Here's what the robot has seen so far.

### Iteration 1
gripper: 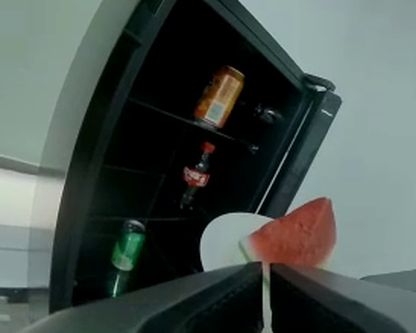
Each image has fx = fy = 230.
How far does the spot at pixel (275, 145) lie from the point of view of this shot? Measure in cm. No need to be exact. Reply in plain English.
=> About 44 centimeters.

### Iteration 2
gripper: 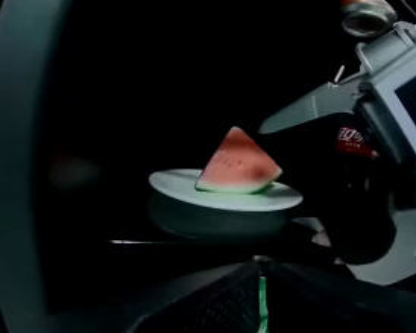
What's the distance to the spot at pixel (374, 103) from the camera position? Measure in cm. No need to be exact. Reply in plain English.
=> Roughly 9 centimeters from the viewpoint.

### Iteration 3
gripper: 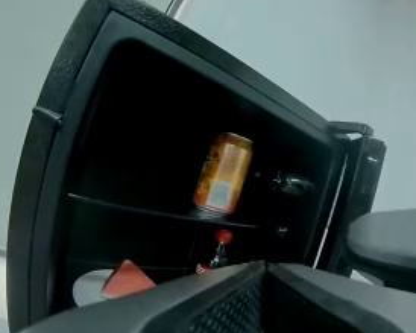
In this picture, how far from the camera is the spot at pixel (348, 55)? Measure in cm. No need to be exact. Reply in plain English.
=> Depth: 83 centimeters.
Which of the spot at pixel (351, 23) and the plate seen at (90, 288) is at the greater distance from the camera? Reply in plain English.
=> Looks like the spot at pixel (351, 23).
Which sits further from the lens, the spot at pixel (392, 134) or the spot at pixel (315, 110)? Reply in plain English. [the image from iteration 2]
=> The farther one is the spot at pixel (315, 110).
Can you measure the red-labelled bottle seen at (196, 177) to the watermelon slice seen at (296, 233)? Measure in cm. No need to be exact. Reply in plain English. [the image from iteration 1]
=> Looks like 36 centimeters.
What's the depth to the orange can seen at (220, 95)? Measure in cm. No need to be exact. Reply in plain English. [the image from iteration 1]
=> I'd estimate 39 centimeters.
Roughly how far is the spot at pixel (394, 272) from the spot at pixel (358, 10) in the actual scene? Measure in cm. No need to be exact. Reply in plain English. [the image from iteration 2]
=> Estimated: 21 centimeters.
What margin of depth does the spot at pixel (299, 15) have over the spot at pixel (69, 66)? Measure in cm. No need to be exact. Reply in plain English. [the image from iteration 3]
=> About 54 centimeters.
